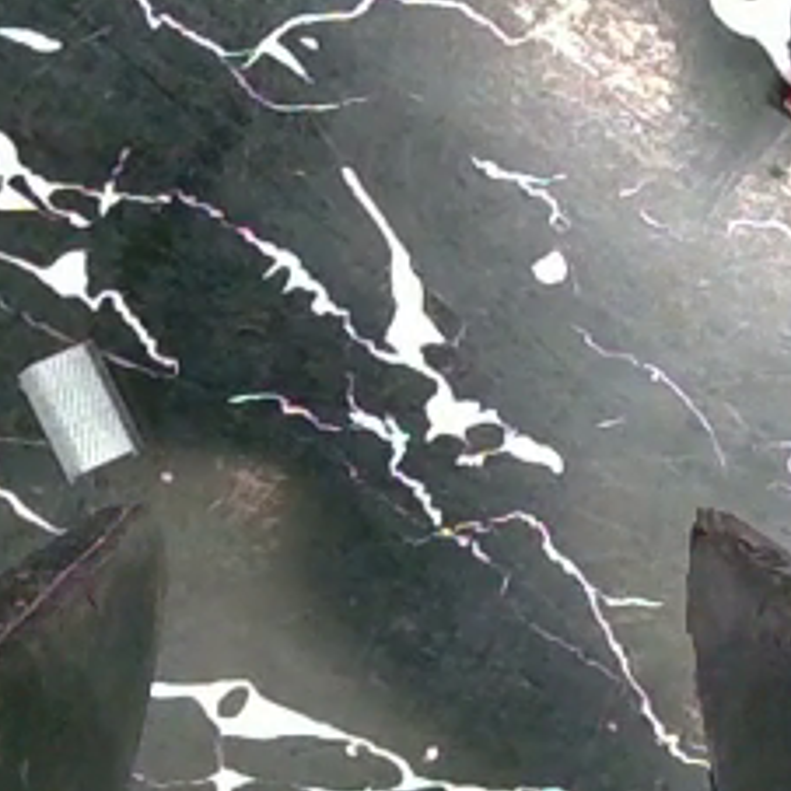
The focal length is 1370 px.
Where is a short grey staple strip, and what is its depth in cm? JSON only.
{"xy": [75, 411], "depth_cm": 23.1}
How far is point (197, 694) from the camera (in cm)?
24.8
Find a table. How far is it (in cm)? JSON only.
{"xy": [425, 551], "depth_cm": 24.5}
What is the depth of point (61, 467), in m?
0.239
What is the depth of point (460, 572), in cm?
24.6
